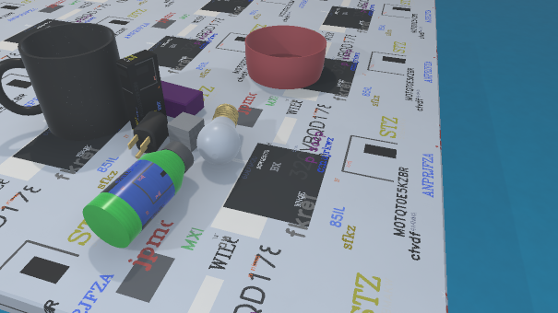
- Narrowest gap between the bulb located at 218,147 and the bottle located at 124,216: 12 mm
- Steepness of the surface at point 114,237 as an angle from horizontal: 90 deg
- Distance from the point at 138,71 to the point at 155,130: 60 mm
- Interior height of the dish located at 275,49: 41 mm
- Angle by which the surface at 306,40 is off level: 88 deg
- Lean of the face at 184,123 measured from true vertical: 90 deg
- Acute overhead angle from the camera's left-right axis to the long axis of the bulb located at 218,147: 87 deg
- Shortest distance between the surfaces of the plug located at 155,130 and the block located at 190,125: 5 mm
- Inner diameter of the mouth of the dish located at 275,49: 103 mm
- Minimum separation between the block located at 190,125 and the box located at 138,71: 31 mm
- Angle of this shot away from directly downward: 52 deg
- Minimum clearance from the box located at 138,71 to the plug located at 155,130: 6 mm
